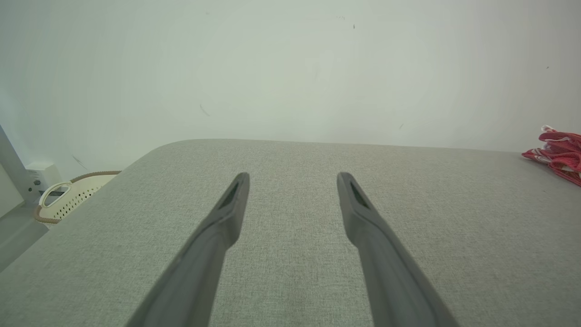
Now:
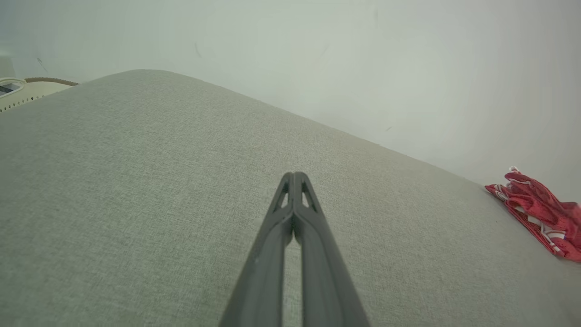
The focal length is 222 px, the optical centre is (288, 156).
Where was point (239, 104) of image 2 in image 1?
[251, 151]
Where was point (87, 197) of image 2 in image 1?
[142, 282]
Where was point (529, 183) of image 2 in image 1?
[568, 139]
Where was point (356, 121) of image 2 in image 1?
[367, 128]
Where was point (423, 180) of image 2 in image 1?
[451, 171]
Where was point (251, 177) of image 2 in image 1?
[277, 223]
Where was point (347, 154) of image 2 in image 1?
[364, 168]
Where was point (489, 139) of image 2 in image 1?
[512, 102]
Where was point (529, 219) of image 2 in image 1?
[580, 176]
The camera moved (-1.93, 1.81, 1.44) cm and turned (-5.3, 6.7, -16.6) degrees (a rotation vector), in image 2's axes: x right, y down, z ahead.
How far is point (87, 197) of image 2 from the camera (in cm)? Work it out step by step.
Match in image 1: (142, 282)
Lens distortion: too large to triangulate
Depth by eye ≈ 16.2 cm
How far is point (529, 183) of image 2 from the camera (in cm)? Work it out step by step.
Match in image 1: (568, 139)
Lens distortion: too large to triangulate
Depth by eye ≈ 39.3 cm
